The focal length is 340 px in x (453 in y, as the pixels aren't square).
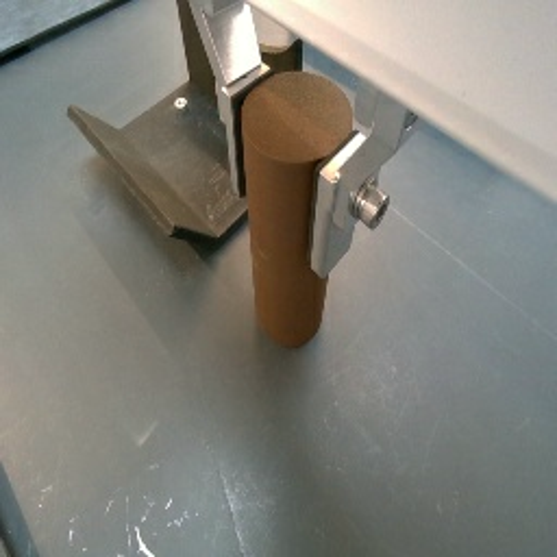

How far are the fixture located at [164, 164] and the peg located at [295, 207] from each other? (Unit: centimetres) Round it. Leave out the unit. 16
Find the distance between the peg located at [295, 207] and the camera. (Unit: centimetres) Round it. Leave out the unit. 12
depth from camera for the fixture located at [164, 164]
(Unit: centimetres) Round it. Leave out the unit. 25
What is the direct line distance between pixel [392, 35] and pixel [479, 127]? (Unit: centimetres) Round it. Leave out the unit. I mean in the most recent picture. 2
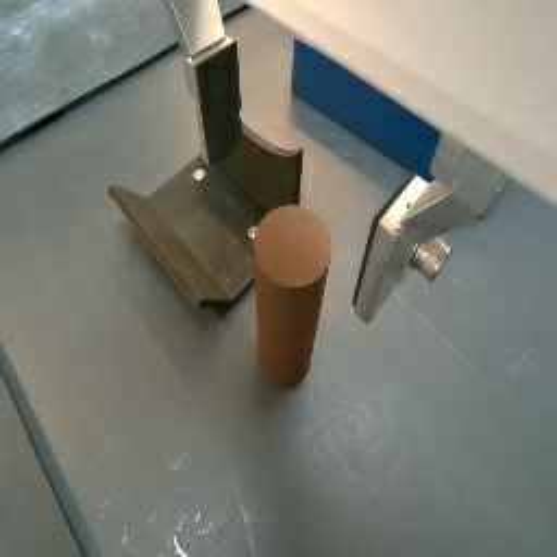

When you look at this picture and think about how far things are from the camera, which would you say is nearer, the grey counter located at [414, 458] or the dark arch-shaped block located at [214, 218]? grey counter
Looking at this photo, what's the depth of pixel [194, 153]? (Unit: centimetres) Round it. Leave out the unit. 35
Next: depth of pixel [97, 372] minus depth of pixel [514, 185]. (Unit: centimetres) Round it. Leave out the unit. -9
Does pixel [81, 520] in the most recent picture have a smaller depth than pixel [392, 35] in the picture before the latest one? No
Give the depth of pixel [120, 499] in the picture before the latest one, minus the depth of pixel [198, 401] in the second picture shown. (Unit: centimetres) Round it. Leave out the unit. -8
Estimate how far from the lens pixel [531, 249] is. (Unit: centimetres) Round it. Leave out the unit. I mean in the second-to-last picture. 22
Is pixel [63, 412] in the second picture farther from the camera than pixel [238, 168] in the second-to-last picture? Yes
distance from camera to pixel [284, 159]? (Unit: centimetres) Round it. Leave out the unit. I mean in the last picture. 25
